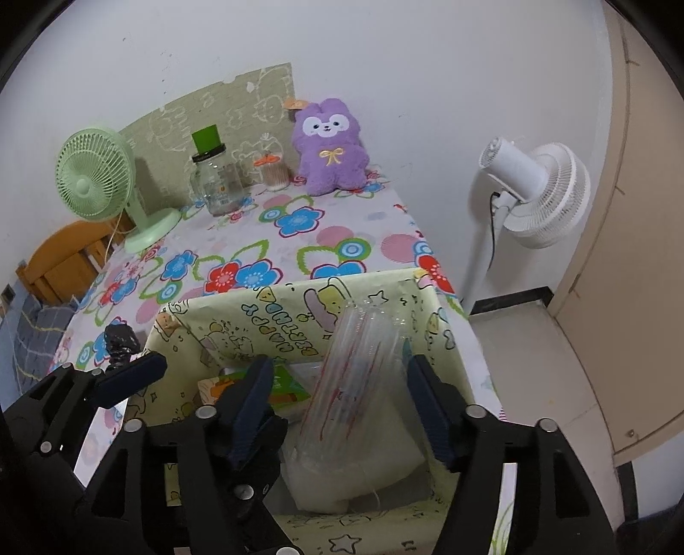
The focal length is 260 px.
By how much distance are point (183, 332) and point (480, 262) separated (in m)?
0.721

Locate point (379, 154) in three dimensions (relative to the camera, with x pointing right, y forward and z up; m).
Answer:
(0.090, 0.589, 0.302)

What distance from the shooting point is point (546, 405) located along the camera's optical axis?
0.721 m

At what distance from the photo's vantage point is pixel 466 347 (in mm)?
220

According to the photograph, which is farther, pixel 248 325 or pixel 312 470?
pixel 248 325

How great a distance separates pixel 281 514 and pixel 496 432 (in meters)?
0.165

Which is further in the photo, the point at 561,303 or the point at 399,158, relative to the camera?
the point at 561,303

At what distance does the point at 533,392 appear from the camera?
780 mm

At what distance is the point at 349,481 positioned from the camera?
0.400ft

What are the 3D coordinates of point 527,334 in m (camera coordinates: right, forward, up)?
(0.861, 0.976, -0.250)

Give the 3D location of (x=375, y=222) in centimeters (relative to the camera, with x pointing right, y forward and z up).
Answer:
(5.0, 39.4, 8.5)

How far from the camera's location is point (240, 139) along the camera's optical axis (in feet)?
1.718

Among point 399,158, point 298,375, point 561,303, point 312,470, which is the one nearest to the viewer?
point 312,470

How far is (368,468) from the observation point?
0.418 ft

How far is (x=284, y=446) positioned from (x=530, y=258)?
44.20 inches

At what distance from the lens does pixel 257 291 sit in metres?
0.165

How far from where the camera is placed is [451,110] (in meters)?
0.514

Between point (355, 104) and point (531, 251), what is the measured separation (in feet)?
2.835

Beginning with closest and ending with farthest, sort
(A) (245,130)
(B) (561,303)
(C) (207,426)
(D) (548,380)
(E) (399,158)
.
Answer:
(C) (207,426)
(A) (245,130)
(E) (399,158)
(D) (548,380)
(B) (561,303)

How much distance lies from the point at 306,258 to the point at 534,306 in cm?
126.3

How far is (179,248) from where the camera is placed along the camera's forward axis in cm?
43.1

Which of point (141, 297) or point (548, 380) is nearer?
point (141, 297)
